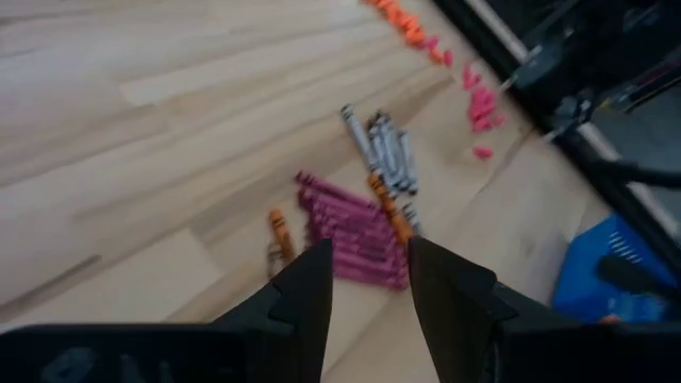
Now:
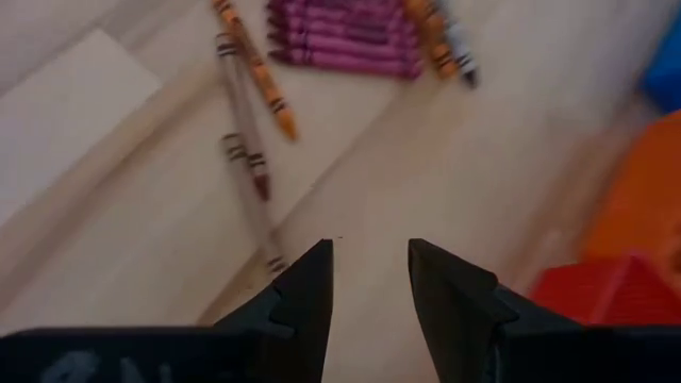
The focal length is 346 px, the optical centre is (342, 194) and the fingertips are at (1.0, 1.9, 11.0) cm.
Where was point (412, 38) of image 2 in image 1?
[402, 259]
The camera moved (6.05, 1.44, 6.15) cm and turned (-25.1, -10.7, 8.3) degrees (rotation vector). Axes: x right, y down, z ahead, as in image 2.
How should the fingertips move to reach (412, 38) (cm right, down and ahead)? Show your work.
Match in image 1: (402, 259)
Lens distortion: small
With the camera's turn undone = (402, 259) rotated by (25.1, 10.7, -8.3) degrees = (472, 89)
Parallax in x = 472 − 412 = 60 px
Pixels from centre = 472 − 342 = 130 px
Depth = (focal length × move right − pixels from centre × move ahead) ÷ parallax = (346 × 6.05 − 130 × 6.15) ÷ 60 = (2093.3 − 799.5) ÷ 60 = 1293.8 ÷ 60 = 21.6 cm
Right of the camera = (x − centre x) × depth ÷ focal length = (412 − 342) × 21.6 ÷ 346 = 4.4 cm
Down from the camera = (y − centre y) × depth ÷ focal length = (38 − 194) × 21.6 ÷ 346 = -9.7 cm
From the fingertips = (right, down, depth) − fingertips = (4.4, -9.7, 21.6) − (1.0, 1.9, 11.0) = (3.4, -11.6, 10.6) cm
Between the fingers? no
